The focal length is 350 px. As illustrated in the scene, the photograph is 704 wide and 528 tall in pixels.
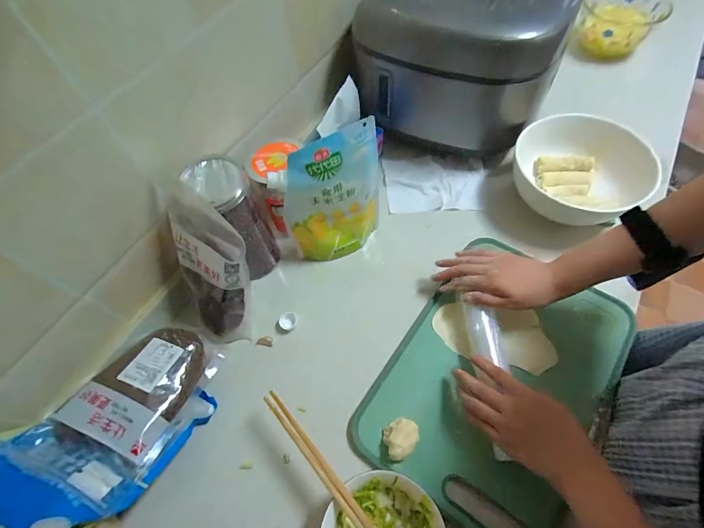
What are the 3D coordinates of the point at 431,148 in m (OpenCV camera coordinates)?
(0.141, -0.203, 0.632)

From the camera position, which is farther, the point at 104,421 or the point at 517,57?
the point at 517,57

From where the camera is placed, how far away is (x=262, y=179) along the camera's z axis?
0.506 meters

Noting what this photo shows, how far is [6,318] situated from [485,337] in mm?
553

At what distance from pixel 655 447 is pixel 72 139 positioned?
2.127ft

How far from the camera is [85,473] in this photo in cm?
35.6

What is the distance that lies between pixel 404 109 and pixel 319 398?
0.478 m

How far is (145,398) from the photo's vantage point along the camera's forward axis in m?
0.405

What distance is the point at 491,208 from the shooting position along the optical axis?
1.987 ft

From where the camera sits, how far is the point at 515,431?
36.2cm

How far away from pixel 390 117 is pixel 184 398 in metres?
0.531

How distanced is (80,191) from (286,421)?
335 millimetres

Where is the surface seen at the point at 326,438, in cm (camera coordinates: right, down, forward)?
(-3.3, 22.4, 44.8)

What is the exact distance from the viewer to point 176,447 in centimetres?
41.5

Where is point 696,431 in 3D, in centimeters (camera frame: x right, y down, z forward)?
(31.1, 15.1, 31.3)

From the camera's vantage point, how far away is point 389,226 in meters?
0.600

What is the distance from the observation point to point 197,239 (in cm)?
41.4

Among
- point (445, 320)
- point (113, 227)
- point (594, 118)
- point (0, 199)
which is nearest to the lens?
point (0, 199)

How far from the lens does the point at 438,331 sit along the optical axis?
1.602ft

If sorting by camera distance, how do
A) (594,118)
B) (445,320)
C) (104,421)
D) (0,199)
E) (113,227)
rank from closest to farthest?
(0,199) → (104,421) → (113,227) → (445,320) → (594,118)

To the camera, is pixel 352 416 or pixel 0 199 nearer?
pixel 0 199

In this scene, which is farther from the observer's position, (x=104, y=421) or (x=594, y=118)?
(x=594, y=118)

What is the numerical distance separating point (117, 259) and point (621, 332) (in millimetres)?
660
